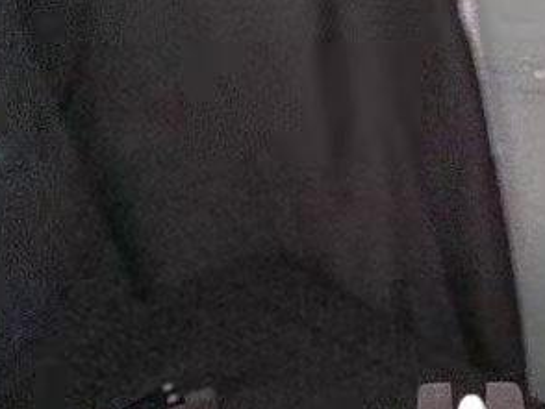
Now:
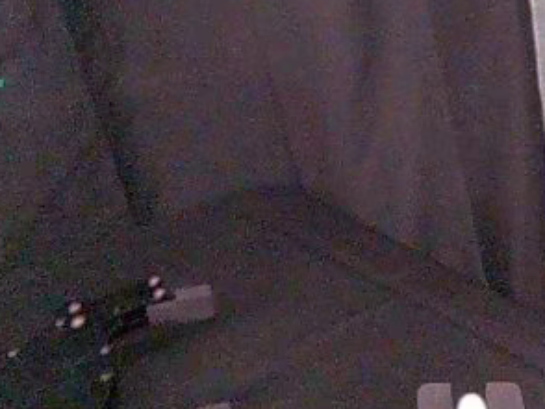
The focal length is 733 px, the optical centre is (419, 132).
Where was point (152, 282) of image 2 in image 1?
[166, 388]
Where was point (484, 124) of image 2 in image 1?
[447, 186]
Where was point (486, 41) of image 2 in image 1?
[444, 114]
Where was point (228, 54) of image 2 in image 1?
[212, 140]
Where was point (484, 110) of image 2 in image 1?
[446, 173]
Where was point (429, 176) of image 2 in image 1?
[400, 234]
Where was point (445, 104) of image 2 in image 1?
[411, 170]
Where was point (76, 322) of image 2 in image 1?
out of view
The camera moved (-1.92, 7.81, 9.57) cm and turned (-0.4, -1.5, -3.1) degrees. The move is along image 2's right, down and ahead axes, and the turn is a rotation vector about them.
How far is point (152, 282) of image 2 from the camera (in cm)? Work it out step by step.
In image 1: (166, 388)
Lens distortion: small
Without the rotation = (166, 388) rotated by (0.4, 1.5, 3.1) degrees = (175, 367)
Shift in y = 367 - 282 = 85 px
Pixels from centre = 367 - 132 = 235 px
Depth = (focal length * move down - pixels from centre * move ahead) / shift = (733 * 7.81 - 235 * 9.57) / 85 = (5724.73 - 2248.95) / 85 = 3475.78 / 85 = 40.9 cm
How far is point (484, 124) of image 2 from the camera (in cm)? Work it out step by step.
In image 1: (447, 186)
Lens distortion: small
Without the rotation = (447, 186) rotated by (0.4, 1.5, 3.1) degrees = (463, 183)
Shift in y = 183 - 124 = 59 px
Pixels from centre = 183 - 132 = 51 px
Depth = (focal length * move down - pixels from centre * move ahead) / shift = (733 * 7.81 - 51 * 9.57) / 59 = (5724.73 - 488.07) / 59 = 5236.66 / 59 = 88.8 cm
